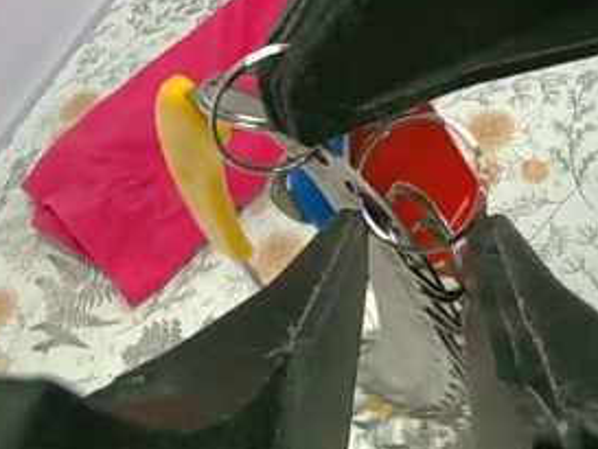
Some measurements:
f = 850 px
**How far is the spot at [112, 228] from me, looking through this camera, in inches?**
26.8in

**The spot at [154, 187] and the spot at [585, 386]: which one is nearer to the camera?**
the spot at [585, 386]

**Find the distance between the spot at [316, 362] and the camera. Measure in inches.**
3.4in

**Is the spot at [196, 51] nearer to the camera than the spot at [362, 156], or the other way round?**
the spot at [362, 156]

**How far is it from the spot at [196, 51] over to the spot at [316, 362], in inches?**
29.0in

**Tell me the distance from the viewpoint to the spot at [375, 31]. Measure in inches.**
4.9in

**how far away is the spot at [112, 228] from the spot at [585, 386]
Measure in inches.**
24.8in

